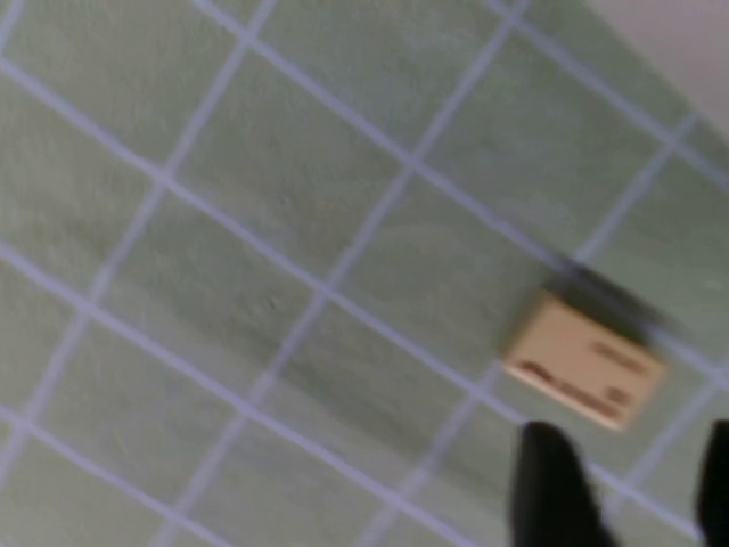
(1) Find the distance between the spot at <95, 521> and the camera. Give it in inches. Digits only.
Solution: 8.2
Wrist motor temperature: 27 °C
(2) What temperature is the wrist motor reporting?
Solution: 27 °C
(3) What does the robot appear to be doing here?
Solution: Probably reaching for a small item to pick it up
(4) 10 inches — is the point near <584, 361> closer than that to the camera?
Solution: Yes
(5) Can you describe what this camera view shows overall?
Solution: The view looks down at a greenish tiled surface with pale purple-grey lines between the tiles. A small tan box-like object with dark markings lies toward the lower right, casting a shadow, and two dark gripper fingers poke in from the bottom edge. A plain pale area fills the top right corner.
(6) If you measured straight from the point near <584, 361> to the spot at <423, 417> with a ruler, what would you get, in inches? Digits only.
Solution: 1.8
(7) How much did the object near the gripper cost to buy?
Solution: The photo doesn't show its price, so I can't tell.
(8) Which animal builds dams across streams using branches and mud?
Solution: The beaver
